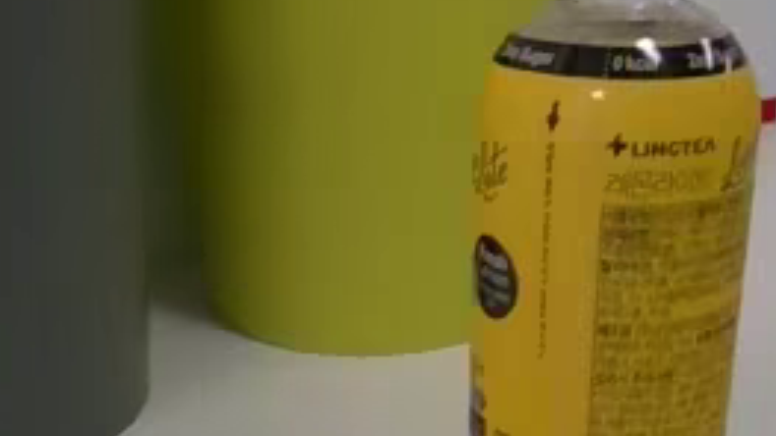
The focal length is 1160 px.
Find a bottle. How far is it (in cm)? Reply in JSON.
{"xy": [615, 163], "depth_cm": 23.5}
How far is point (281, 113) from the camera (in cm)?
46.4
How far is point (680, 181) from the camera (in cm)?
23.6
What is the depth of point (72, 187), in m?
0.39
